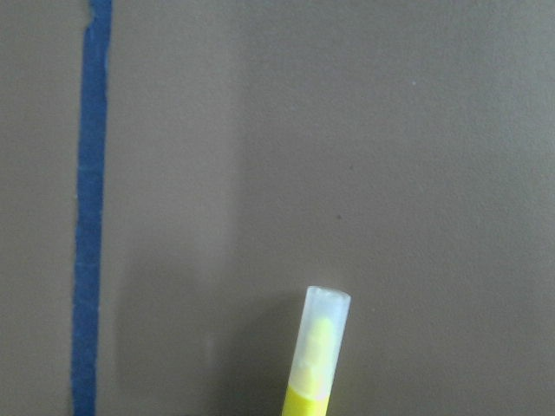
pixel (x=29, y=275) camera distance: 15.2 centimeters.
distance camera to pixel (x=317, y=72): 14.8 centimeters.
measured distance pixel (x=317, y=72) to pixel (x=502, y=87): 6.9 centimeters.
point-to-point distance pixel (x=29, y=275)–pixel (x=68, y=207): 3.0 centimeters.
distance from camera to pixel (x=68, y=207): 15.1 centimeters.
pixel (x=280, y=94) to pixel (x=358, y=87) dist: 2.9 centimeters.
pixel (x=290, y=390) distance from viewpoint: 14.2 centimeters.
